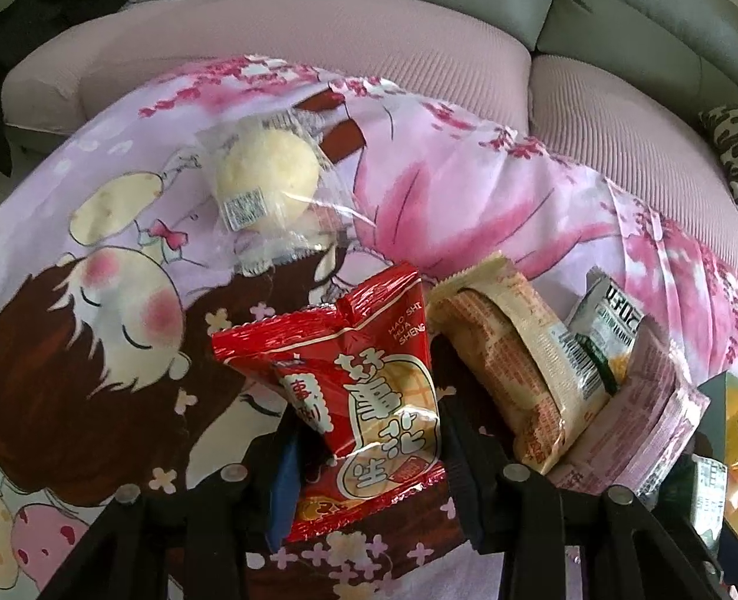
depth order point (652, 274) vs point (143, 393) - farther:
point (652, 274)
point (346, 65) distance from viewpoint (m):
0.34
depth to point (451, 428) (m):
0.09
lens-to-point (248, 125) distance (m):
0.16
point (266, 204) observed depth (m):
0.15
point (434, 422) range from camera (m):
0.10
